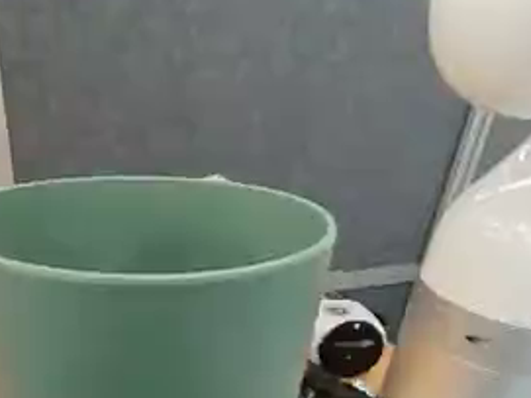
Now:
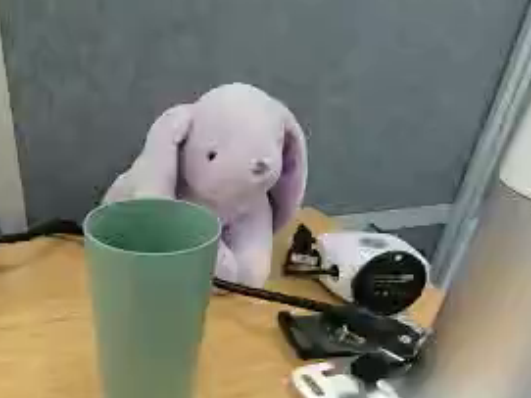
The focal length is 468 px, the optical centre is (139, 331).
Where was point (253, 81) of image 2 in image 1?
[231, 164]
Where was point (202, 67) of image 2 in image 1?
[185, 154]
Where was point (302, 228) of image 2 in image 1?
hidden
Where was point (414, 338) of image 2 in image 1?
out of view
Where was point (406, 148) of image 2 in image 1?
[372, 217]
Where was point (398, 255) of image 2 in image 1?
[356, 324]
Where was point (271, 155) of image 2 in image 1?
hidden
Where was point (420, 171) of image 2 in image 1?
[386, 236]
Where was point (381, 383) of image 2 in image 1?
out of view
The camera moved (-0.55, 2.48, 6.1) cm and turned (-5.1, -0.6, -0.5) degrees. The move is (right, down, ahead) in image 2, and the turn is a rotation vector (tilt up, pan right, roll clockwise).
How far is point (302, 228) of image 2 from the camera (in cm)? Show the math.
In image 1: hidden, so can't triangulate
Estimated depth ≈ 60.9 cm
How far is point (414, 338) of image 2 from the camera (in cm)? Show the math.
In image 1: out of view, so can't triangulate
Estimated depth ≈ 39.6 cm
